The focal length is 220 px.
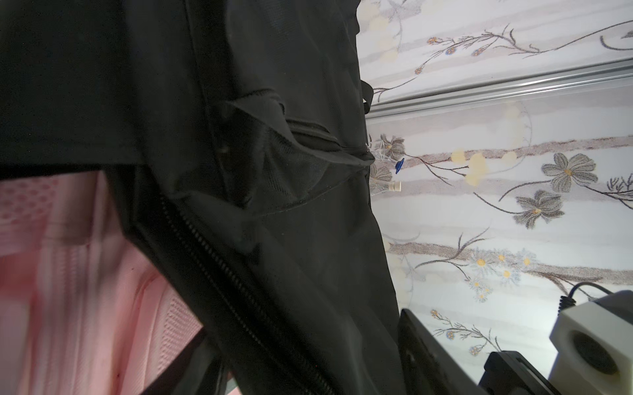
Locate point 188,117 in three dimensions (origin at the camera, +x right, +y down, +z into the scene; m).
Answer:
(-0.051, -0.028, 0.085)

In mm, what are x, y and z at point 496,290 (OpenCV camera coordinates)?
(467, 239, 590)

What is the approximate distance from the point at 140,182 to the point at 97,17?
0.149 feet

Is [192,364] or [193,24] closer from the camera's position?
[192,364]

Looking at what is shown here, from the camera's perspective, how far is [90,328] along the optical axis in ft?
0.29

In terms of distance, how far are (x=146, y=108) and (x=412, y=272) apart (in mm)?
740

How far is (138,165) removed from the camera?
0.07 m

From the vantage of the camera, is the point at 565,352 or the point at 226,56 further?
the point at 565,352

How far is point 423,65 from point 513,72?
232 millimetres

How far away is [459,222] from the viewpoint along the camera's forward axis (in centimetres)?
63.5

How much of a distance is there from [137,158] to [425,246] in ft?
2.37

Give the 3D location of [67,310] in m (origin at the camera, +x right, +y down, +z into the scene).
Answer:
(-0.093, 0.039, 0.081)

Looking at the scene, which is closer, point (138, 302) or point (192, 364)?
point (192, 364)

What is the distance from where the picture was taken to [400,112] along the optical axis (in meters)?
0.71

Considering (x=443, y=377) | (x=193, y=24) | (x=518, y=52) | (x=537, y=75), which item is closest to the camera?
(x=443, y=377)

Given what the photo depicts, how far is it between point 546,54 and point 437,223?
44.0cm

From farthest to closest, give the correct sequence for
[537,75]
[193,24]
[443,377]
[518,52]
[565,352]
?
[537,75] > [518,52] > [565,352] > [193,24] > [443,377]

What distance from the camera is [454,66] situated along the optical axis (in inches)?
21.45

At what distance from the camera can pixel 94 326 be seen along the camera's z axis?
0.09 m

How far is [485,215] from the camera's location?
0.61 m

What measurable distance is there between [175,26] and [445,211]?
71.5cm

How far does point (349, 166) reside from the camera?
24.1 cm

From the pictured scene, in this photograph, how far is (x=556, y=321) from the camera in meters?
0.13
